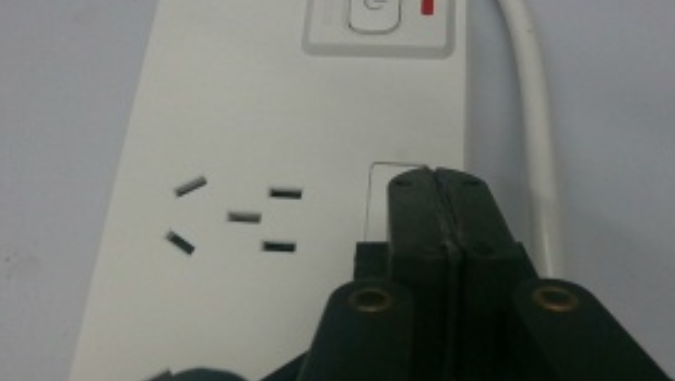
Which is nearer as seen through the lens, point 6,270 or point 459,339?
point 459,339

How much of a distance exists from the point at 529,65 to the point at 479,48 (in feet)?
0.064

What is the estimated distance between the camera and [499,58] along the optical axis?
159mm

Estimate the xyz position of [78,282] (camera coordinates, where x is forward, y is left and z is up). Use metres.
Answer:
(0.157, 0.071, -0.025)

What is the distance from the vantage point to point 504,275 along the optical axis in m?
0.074

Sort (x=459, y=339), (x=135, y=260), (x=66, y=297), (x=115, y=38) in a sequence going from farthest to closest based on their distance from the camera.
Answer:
(x=115, y=38), (x=66, y=297), (x=135, y=260), (x=459, y=339)

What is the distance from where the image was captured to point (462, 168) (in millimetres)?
124

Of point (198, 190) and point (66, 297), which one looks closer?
point (198, 190)

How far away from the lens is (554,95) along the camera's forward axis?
0.500 ft

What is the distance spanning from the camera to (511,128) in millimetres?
152

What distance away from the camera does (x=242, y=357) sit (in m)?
0.119

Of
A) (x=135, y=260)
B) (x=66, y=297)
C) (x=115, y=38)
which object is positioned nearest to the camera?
(x=135, y=260)

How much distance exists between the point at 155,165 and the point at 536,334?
103 mm

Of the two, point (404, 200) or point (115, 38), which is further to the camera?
point (115, 38)

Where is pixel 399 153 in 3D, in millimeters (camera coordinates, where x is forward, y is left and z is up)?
(128, -15, 9)

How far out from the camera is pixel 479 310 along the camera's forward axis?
7.4 centimetres

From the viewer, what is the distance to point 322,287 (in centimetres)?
12.1

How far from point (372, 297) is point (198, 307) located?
0.063 meters

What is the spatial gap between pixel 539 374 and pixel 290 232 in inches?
2.94

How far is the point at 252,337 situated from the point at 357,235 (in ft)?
0.104

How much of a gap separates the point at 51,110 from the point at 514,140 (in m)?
0.142

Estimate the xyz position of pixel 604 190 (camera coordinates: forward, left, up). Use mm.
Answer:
(142, -73, 0)

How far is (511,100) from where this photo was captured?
0.154 metres
